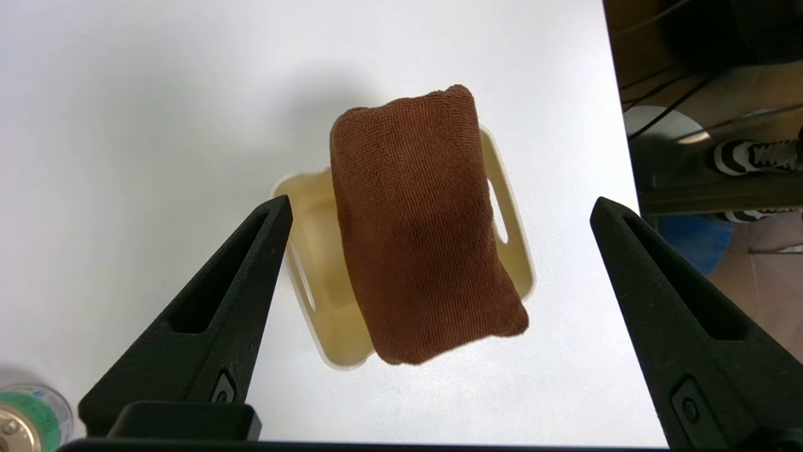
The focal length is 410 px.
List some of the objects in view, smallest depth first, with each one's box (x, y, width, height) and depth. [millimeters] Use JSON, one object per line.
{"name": "brown folded towel", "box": [330, 85, 198, 278], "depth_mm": 167}
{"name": "black white sneaker", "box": [713, 140, 90, 36], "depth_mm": 1177}
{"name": "black white sneaker", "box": [715, 208, 84, 15], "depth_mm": 1187}

